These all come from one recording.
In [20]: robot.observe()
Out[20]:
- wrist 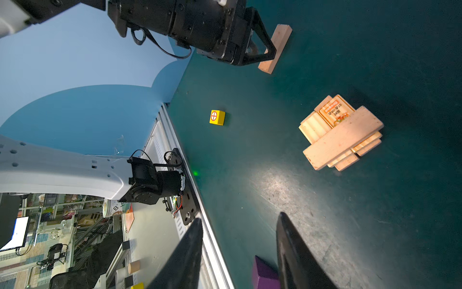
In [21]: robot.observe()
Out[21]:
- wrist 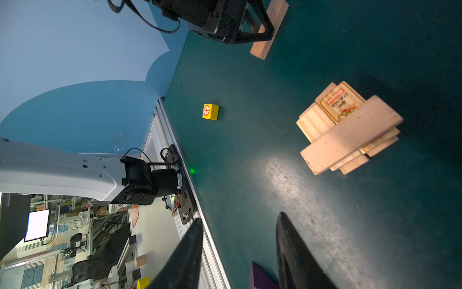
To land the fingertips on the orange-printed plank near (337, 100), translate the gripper 10 cm to the right, 4 cm up and 9 cm forward.
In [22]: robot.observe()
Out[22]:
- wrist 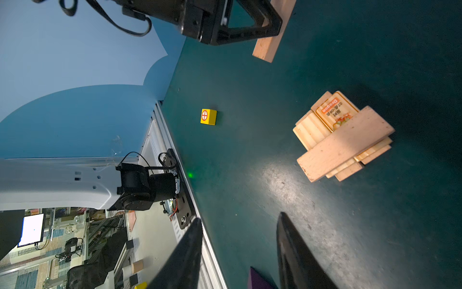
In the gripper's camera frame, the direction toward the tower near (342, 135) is up.
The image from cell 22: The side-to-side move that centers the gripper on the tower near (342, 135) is 10 cm to the right.
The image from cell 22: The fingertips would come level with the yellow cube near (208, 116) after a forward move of 25 cm.
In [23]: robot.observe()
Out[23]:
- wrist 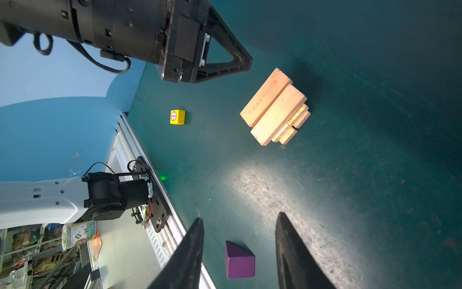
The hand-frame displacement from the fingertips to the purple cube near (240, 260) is 1 cm to the right, 18 cm down and 7 cm forward.
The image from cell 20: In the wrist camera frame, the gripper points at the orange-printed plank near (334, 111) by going up.
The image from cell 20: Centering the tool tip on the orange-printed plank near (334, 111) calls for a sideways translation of 12 cm to the right.
